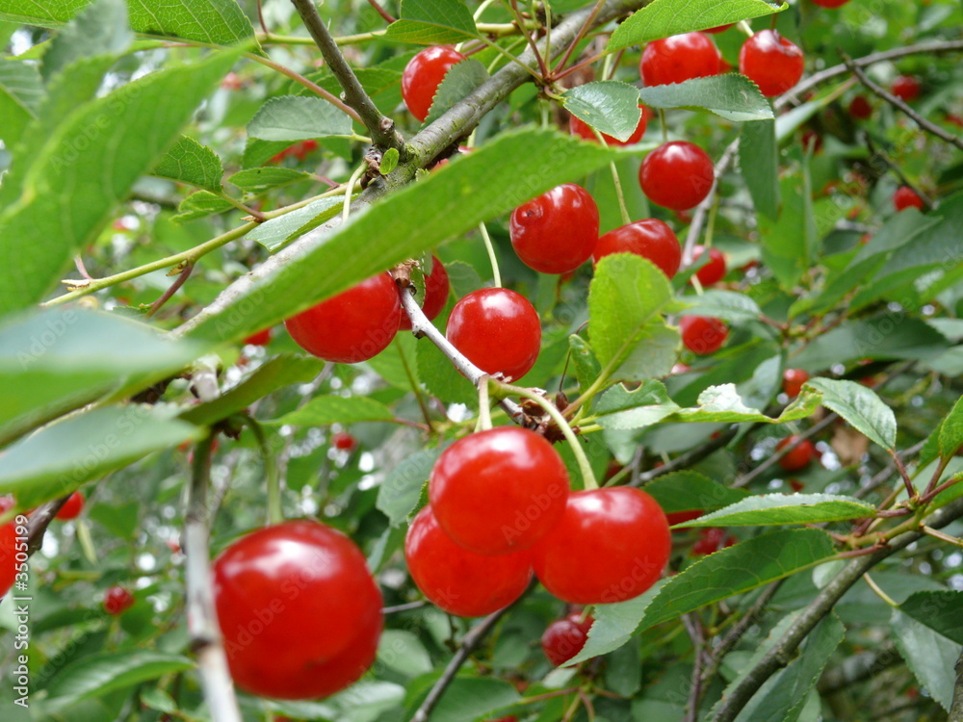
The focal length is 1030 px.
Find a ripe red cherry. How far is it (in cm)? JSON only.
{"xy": [297, 611], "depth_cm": 13.2}
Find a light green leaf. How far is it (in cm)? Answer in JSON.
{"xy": [712, 97], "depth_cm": 22.7}
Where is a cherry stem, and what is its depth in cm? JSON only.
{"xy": [562, 426], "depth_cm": 15.1}
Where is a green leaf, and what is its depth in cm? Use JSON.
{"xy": [411, 225], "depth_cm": 12.6}
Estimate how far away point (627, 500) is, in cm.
16.2
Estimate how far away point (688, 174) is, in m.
0.263
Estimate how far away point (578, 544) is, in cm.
15.9
